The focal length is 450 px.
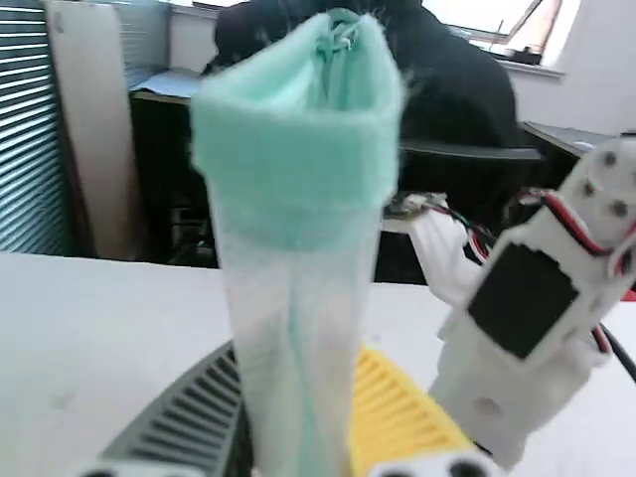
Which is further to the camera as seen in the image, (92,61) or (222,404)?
(92,61)

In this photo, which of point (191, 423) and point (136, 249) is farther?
point (136, 249)

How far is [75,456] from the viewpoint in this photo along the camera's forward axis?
12.20 inches

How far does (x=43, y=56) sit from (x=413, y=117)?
2.994ft

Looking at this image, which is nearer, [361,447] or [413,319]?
[361,447]

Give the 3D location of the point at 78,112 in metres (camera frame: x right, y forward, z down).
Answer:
(-0.624, 1.167, -0.325)

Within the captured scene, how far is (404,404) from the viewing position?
0.446 ft

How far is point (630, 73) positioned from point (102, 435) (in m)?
2.843

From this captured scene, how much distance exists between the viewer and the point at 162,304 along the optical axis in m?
0.475

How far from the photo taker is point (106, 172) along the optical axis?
1.326 meters

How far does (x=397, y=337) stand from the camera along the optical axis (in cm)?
46.9

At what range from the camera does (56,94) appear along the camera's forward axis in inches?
42.57

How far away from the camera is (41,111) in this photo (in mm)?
1027

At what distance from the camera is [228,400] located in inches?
5.27

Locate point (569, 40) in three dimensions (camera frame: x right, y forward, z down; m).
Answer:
(1.279, 2.290, -1.009)

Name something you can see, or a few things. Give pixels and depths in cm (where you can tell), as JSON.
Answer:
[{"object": "window", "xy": [477, 15]}, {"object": "mint-edged pouch", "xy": [297, 149]}, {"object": "dark desk", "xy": [159, 98]}, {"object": "pale upright panel", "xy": [89, 119], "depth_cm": 121.6}]

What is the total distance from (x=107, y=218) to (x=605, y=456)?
1.352 meters

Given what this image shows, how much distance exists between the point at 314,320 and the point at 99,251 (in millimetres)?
1399
